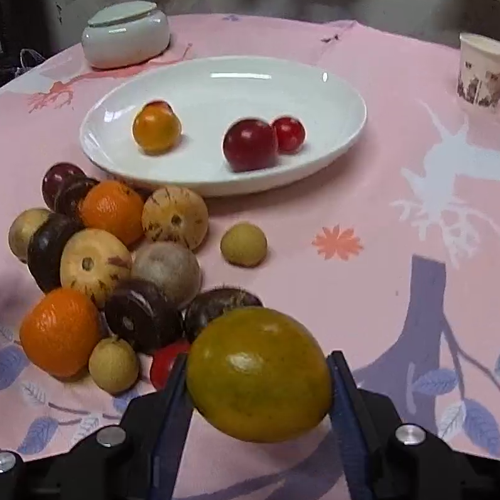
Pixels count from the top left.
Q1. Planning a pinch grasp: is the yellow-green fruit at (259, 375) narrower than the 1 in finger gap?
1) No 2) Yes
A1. 1

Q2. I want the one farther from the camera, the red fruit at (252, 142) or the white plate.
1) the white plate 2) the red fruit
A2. 1

